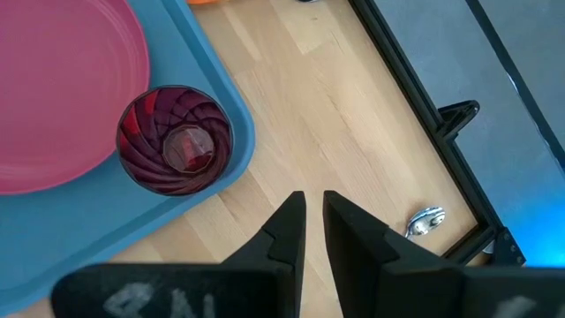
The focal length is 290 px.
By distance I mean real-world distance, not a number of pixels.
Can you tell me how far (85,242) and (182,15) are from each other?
0.891 ft

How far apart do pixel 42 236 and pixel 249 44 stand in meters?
0.314

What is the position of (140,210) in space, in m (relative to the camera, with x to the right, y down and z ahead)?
(-0.157, 0.058, 0.319)

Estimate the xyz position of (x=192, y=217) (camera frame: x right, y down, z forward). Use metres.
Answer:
(-0.105, 0.070, 0.337)

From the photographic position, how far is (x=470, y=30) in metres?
1.593

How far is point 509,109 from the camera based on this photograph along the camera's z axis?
163.7 cm

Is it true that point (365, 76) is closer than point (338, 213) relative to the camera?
No

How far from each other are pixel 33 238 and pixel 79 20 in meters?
0.236

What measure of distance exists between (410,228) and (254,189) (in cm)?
22.2

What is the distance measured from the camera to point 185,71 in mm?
339

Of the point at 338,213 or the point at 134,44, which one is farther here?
the point at 134,44

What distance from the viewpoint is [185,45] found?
13.38 inches

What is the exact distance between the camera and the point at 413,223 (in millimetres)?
391

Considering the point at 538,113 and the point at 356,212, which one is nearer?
the point at 356,212

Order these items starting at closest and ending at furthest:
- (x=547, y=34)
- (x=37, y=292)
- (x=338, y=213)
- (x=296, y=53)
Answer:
(x=338, y=213) < (x=37, y=292) < (x=296, y=53) < (x=547, y=34)

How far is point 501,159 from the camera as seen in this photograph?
1611 mm

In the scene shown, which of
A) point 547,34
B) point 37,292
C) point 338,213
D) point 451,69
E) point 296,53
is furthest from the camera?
point 547,34

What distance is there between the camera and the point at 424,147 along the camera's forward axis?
1.337 ft

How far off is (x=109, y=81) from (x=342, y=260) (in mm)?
329

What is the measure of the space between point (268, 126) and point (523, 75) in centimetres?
199.4

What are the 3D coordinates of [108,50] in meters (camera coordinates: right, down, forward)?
(-0.190, -0.118, 0.311)

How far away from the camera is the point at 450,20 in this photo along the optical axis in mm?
1564

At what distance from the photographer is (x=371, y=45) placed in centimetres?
39.6
